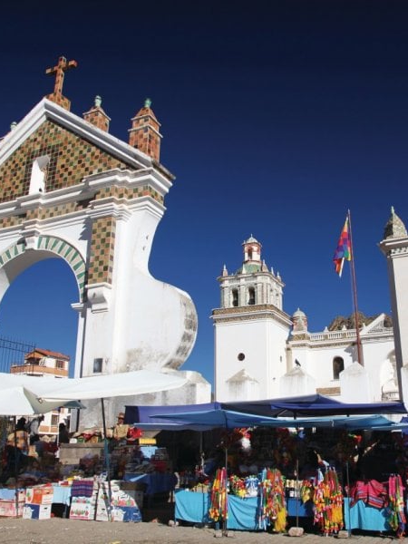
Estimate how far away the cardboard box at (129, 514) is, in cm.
823.4
